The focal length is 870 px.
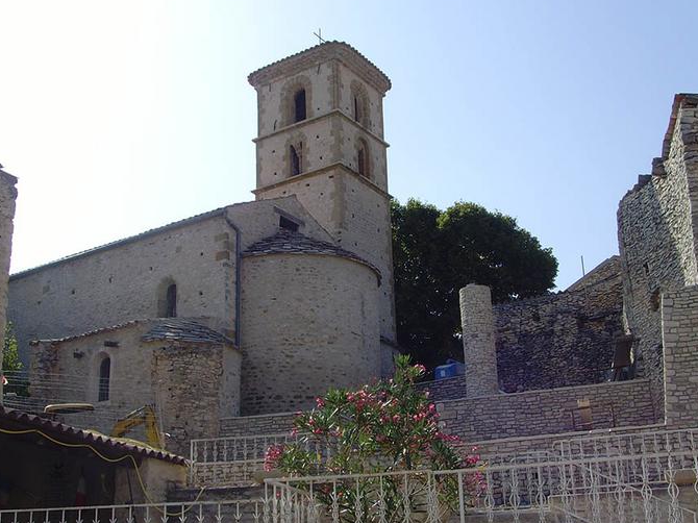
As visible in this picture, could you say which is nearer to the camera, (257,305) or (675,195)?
(675,195)

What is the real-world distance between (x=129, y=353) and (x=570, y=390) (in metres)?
10.9

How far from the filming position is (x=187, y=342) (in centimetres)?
2065

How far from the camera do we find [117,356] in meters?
22.4

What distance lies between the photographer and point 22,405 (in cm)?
2164

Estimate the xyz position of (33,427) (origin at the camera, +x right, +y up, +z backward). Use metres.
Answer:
(-4.11, -2.16, -11.24)

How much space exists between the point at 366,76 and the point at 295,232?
1083 cm

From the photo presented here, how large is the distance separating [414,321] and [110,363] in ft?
50.5

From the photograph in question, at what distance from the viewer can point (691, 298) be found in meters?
17.0

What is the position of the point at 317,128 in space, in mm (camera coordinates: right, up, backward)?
(-1220, 5084, -33527)

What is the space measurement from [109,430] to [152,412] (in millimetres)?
1986

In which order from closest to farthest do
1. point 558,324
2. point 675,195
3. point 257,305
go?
1. point 675,195
2. point 257,305
3. point 558,324

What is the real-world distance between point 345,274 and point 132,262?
648 centimetres

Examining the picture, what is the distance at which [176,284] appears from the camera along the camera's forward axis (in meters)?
25.0

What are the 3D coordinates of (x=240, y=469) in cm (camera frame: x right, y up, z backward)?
(-194, -371, -1547)

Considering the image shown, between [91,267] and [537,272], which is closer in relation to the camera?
[91,267]

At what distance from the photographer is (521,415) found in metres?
18.7

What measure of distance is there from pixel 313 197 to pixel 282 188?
5.26ft

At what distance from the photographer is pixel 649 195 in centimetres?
2037

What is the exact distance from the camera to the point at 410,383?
37.0ft

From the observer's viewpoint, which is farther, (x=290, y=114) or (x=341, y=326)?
(x=290, y=114)

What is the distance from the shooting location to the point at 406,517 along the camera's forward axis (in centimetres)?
813

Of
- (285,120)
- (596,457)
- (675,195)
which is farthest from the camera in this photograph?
(285,120)
